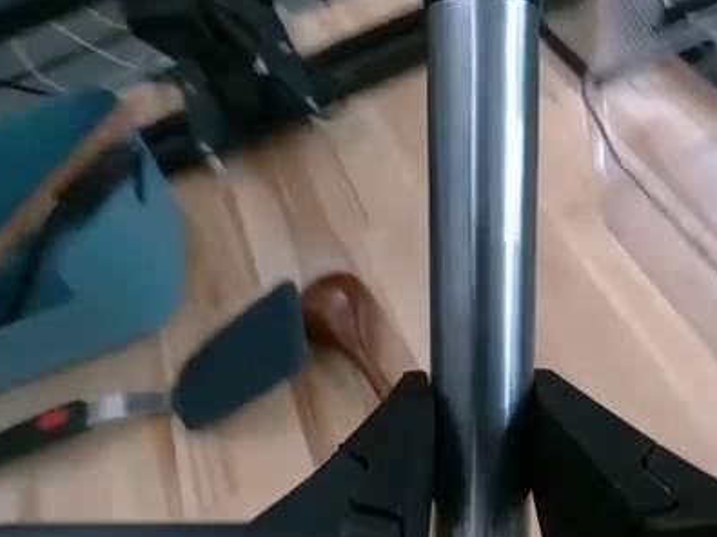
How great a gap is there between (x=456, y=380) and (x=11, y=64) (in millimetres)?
3159

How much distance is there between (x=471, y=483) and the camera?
93 millimetres

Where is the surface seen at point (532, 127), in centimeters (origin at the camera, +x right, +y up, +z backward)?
(2.8, 2.2, -9.2)

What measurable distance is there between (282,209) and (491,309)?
45.5 cm

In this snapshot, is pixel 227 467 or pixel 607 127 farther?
pixel 607 127

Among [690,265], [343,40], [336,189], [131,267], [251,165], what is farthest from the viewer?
[343,40]

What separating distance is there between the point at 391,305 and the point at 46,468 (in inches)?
10.68

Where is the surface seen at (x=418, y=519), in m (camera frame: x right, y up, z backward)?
(0.007, -0.030, -0.070)

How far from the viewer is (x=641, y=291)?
379 millimetres

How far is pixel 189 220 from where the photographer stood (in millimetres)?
562

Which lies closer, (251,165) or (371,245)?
(371,245)

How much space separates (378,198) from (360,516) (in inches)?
18.02

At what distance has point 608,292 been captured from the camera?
1.267ft

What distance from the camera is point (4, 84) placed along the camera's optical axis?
270.7cm

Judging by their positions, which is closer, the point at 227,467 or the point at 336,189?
the point at 227,467

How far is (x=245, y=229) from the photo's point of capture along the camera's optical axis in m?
0.532

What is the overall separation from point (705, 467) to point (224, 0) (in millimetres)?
492

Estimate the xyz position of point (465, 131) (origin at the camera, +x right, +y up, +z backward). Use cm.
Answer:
(1.7, 2.1, -9.0)

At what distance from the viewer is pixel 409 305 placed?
431mm

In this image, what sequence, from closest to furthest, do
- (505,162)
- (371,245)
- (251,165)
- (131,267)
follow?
(505,162)
(131,267)
(371,245)
(251,165)

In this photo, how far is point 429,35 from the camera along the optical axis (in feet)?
0.308

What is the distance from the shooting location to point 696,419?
12.58 inches

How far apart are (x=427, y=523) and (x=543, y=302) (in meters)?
0.340
